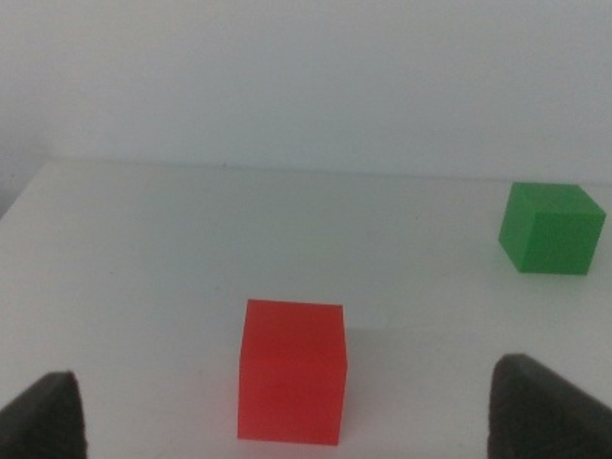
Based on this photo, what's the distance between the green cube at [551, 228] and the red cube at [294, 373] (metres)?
0.257

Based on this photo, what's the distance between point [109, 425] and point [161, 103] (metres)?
0.346

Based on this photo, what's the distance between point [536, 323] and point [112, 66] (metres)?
0.409

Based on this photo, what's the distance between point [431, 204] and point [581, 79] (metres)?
0.179

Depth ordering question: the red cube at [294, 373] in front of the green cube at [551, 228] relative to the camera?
Yep

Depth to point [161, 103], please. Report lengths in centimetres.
61.0

